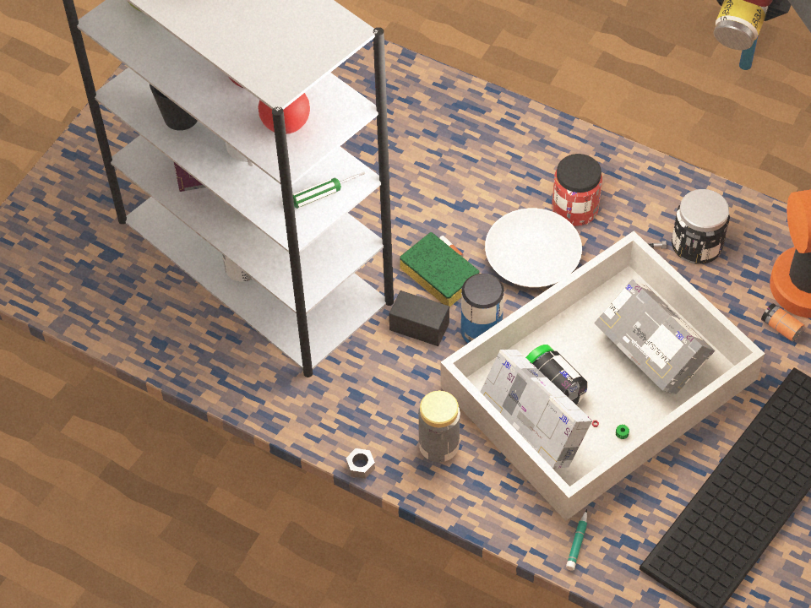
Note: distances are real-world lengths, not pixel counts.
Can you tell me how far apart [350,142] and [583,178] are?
0.435 m

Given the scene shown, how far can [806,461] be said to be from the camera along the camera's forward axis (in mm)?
2680

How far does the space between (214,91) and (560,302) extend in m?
0.684

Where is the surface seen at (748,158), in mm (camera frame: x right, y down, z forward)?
(749, -319, 3856)

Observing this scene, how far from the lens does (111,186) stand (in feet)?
9.450

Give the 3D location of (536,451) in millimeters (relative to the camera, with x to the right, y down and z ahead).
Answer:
(196, 220, 2634)

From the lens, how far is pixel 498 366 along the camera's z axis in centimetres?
269.6

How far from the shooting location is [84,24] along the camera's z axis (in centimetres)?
256.6

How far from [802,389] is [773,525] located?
24.5cm

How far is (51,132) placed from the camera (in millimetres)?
3927

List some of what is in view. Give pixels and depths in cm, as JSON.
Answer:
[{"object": "nut", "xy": [359, 456], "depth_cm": 270.0}, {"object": "jar", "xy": [738, 24], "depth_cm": 294.2}]

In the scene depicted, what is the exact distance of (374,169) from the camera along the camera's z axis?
119.05 inches

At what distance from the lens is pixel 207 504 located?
11.168 ft

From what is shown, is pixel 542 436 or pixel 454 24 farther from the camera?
pixel 454 24

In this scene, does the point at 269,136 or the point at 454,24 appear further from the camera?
the point at 454,24

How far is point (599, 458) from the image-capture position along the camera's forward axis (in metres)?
2.700

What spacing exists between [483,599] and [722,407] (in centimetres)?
74.8

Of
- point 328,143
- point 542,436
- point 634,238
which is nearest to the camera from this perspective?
point 328,143
